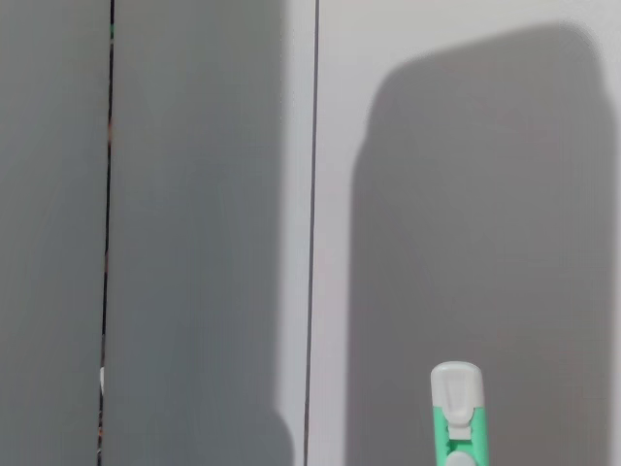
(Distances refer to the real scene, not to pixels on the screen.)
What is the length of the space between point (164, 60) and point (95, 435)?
1.687ft

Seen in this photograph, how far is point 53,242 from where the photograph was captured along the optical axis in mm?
770

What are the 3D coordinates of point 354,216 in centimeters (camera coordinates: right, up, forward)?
(3.2, 1.5, 50.4)

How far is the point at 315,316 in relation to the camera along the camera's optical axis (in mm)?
537

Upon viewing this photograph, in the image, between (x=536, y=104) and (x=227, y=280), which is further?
(x=227, y=280)

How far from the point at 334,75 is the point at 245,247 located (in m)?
0.20

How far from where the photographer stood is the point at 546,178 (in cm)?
38.8

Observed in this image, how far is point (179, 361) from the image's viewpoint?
0.69m

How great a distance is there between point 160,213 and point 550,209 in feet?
1.58

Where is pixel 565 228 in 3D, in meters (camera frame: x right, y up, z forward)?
(0.159, 0.004, 0.380)

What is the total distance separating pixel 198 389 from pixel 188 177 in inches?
9.54

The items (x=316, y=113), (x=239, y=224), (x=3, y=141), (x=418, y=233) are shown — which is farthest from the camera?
(x=3, y=141)

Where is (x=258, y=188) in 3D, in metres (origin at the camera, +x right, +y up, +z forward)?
(-0.059, 0.046, 0.594)

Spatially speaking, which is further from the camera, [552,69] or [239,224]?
[239,224]

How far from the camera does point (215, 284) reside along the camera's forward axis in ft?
2.11

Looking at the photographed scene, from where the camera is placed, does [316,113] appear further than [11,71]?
No

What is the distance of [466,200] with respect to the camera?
429mm

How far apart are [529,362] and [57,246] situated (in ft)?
2.02

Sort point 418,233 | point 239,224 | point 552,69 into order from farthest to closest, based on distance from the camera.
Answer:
point 239,224 > point 418,233 > point 552,69

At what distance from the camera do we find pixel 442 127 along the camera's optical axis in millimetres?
442

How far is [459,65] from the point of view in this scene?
1.418ft

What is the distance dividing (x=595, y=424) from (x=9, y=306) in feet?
2.18

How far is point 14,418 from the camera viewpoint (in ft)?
2.45
